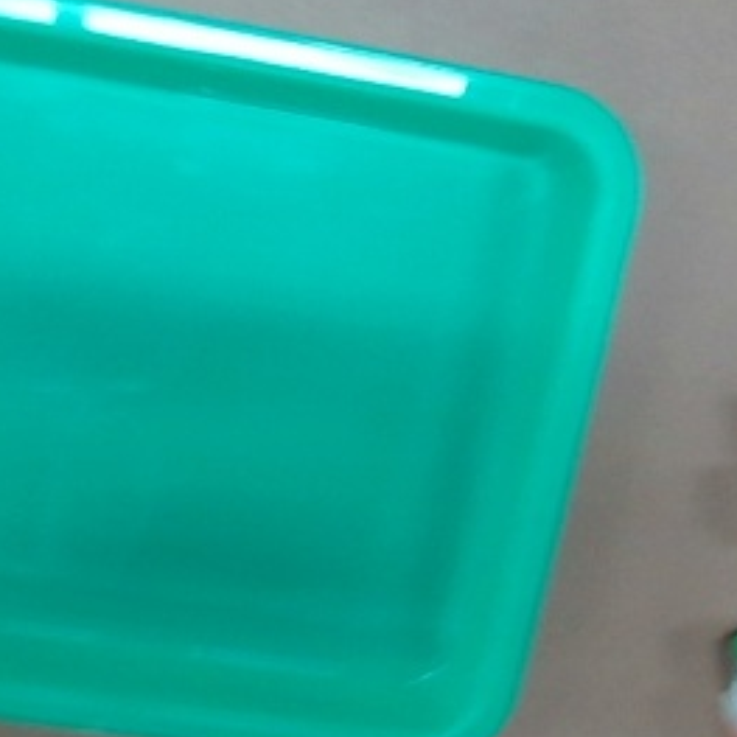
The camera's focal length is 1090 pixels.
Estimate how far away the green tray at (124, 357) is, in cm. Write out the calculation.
Real size ≈ 26.2 cm
Edge pixels: (43, 725), (162, 12)
Size in the image = √((162 - 43)² + (725 - 12)²) = 723 px
Depth = focal length × real size / size in the image = 1090 × 26.2 / 723 = 39.5 cm
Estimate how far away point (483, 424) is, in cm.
41.9
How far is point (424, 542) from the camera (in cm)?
43.1
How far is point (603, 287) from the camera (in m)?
0.380
